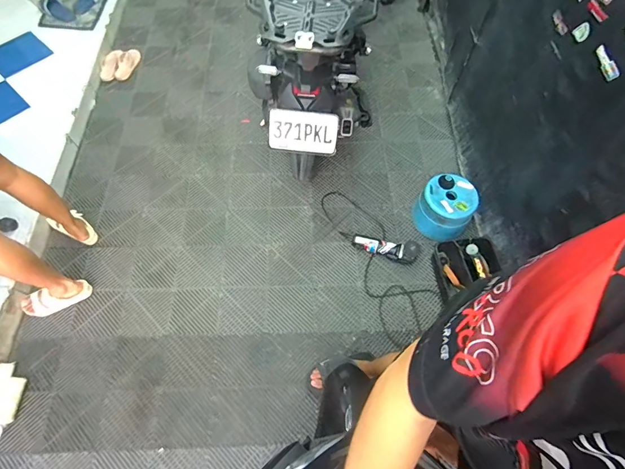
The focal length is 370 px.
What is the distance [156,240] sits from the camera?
1.641 m

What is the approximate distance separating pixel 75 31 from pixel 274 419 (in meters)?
2.486

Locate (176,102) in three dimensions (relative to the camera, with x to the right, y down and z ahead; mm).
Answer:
(-739, -718, 1986)

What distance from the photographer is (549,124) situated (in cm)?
120.6

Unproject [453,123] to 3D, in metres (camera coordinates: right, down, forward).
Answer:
(0.728, -0.571, 1.887)

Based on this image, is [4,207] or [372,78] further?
[372,78]

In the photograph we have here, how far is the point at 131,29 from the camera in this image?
2267 millimetres

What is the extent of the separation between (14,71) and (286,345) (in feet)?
6.981

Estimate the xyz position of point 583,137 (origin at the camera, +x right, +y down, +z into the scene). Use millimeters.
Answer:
(779, -280, 1052)

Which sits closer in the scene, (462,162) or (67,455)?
(67,455)

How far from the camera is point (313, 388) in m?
1.369

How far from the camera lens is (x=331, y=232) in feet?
5.482

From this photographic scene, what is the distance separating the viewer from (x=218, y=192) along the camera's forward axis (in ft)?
5.786

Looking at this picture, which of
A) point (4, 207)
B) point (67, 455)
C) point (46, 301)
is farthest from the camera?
point (4, 207)

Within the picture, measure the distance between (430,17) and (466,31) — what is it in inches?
30.27

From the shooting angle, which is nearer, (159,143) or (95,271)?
(95,271)

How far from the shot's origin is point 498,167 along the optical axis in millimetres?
1542

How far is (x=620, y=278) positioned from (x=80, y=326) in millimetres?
1697

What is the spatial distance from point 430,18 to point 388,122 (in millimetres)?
917

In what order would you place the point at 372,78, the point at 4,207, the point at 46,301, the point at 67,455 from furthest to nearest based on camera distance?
1. the point at 372,78
2. the point at 4,207
3. the point at 46,301
4. the point at 67,455

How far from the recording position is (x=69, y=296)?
143.4 cm

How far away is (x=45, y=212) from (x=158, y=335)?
630 mm

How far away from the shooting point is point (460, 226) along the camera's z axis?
158.1 cm
